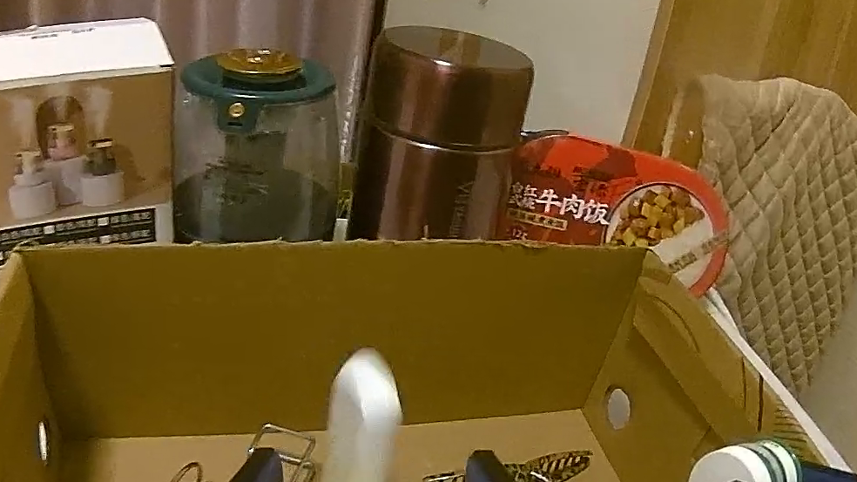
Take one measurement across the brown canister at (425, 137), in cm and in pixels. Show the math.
True size: about 10.5 cm
Edges: (360, 126), (512, 153)
Size in pixels = sqrt((512 - 360)^2 + (153 - 126)^2) = 154 px
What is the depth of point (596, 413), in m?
0.399
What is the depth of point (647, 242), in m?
0.497
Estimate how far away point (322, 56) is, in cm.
131.1
